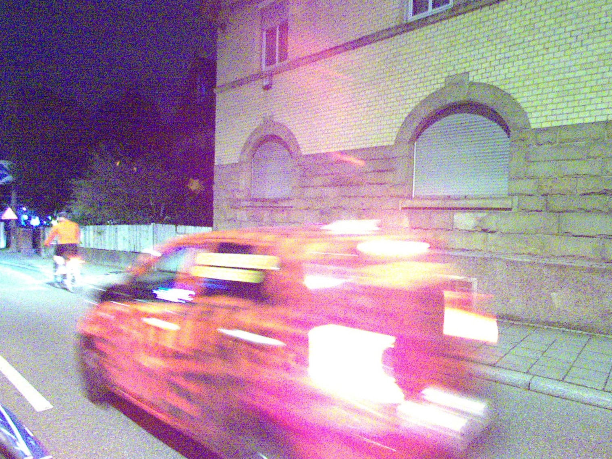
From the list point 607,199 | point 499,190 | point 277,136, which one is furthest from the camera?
point 277,136

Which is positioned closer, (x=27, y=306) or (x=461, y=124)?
(x=461, y=124)

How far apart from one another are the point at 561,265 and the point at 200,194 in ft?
81.9

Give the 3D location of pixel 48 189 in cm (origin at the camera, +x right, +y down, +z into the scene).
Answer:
(-1691, -260, 2750)

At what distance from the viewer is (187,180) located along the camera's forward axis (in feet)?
76.2

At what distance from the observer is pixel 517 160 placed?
559 cm

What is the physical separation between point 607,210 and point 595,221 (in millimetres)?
182

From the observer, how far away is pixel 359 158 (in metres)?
7.61

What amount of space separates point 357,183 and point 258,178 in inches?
131

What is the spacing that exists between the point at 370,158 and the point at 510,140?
2426 mm

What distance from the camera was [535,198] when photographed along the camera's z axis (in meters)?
5.42

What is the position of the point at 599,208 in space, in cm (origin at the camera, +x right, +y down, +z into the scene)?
(376, -25, 493)

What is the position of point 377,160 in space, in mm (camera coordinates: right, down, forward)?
(1325, -1232, 7323)

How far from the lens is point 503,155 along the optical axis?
5988 mm

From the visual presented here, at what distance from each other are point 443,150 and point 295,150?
135 inches

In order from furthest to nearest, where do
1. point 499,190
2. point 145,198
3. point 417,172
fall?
point 145,198 → point 417,172 → point 499,190

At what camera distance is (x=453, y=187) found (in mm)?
6533

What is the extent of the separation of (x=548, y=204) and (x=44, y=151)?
31.3 meters

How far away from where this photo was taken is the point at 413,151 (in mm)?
6945

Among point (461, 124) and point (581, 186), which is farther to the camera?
point (461, 124)

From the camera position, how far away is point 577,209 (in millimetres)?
5091

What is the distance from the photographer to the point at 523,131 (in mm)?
5554
